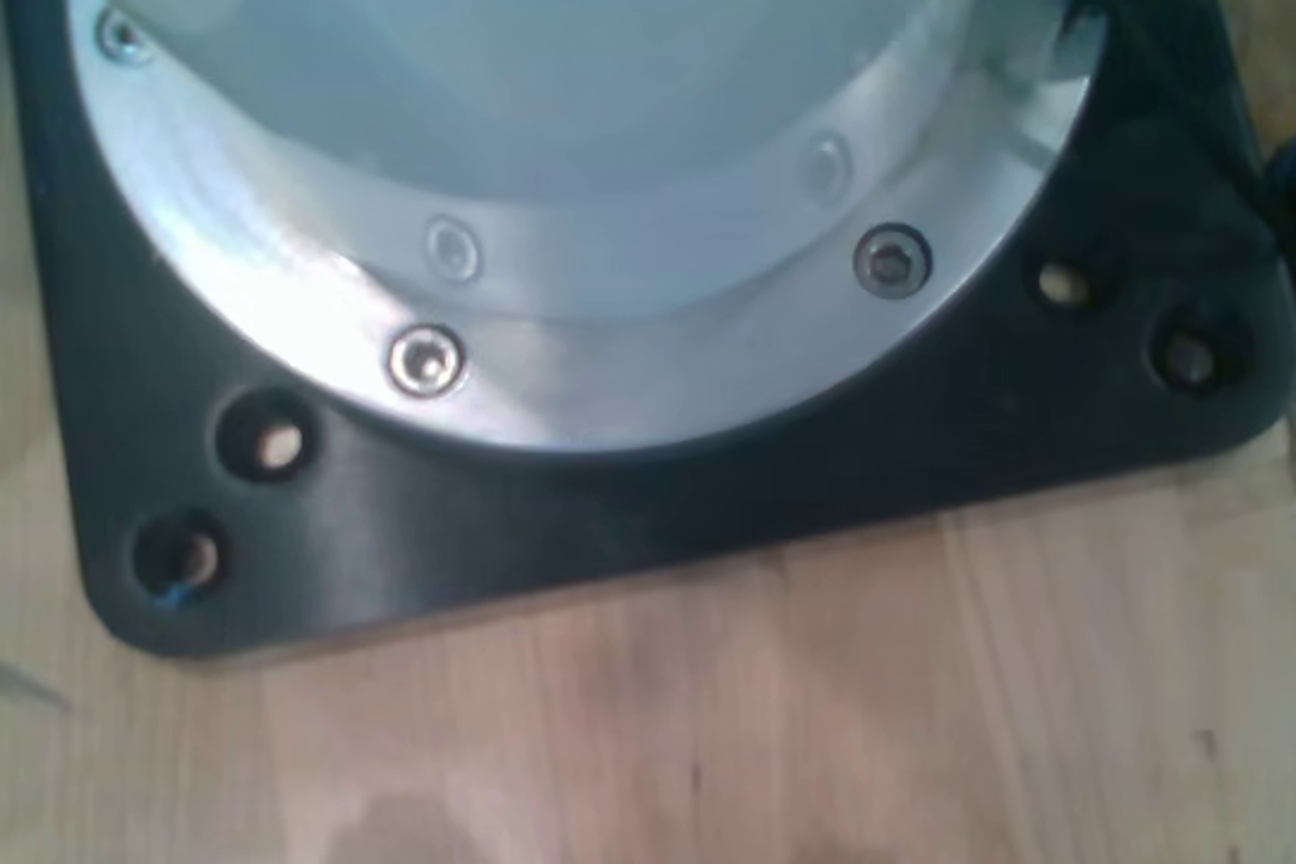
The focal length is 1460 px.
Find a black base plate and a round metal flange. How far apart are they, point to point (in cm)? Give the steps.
Black base plate: pixel (1024, 393), depth ≈ 17.1 cm
Round metal flange: pixel (604, 353), depth ≈ 14.7 cm
Offset in the image plane ≈ 4.8 cm
Depth offset = 17.1 - 14.7 = 2.4 cm
Distance = √(offset in the image plane² + depth offset²) = √(4.8² + 2.4²) = 5.4 cm
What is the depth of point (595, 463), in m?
0.16
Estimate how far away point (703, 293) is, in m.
0.13
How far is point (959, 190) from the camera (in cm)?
14.5
